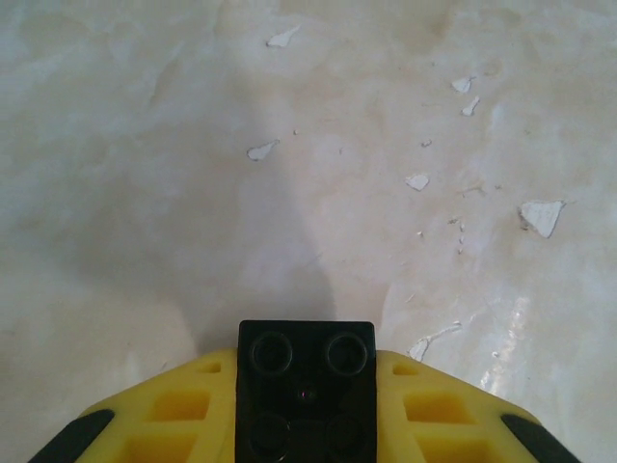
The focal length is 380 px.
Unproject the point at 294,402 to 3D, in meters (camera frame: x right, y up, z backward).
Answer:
(-0.002, -0.037, -0.083)

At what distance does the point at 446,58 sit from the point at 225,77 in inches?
3.43

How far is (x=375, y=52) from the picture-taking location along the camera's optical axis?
0.149 m

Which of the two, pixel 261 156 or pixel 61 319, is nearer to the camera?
pixel 61 319

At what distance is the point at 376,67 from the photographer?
0.479 ft

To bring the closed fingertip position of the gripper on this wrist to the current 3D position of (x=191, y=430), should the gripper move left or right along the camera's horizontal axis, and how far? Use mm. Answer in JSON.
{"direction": "left", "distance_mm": 18}

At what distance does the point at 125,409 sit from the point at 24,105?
12.3 centimetres

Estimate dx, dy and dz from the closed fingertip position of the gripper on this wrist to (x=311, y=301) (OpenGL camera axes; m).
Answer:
(0.002, 0.014, -0.019)

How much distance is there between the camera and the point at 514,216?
126mm

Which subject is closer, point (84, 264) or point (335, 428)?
point (335, 428)

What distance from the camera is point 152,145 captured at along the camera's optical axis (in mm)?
130

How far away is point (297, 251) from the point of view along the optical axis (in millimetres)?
118

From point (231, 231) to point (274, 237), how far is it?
0.53 inches

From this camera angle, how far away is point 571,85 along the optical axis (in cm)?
14.7

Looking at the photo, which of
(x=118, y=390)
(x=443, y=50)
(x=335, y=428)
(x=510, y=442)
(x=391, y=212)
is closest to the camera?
(x=510, y=442)

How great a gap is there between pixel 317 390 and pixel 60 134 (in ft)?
0.394

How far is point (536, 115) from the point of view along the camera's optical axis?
14.1 cm

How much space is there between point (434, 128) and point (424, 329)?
7.2 centimetres

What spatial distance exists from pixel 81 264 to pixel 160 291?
1.03 inches

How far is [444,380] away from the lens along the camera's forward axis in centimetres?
7.5

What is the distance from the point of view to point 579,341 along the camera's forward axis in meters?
0.112

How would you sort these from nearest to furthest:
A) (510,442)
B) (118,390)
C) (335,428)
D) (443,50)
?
1. (510,442)
2. (335,428)
3. (118,390)
4. (443,50)

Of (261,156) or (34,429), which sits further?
(261,156)

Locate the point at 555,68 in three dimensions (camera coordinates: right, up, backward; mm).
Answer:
(101, 66, -150)

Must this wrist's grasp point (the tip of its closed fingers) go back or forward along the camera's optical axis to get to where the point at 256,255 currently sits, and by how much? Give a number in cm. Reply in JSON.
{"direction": "forward", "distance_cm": 2.4}

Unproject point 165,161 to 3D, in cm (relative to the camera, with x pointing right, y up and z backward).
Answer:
(-4.6, 2.5, -12.7)

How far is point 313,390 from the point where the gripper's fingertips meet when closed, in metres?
0.010
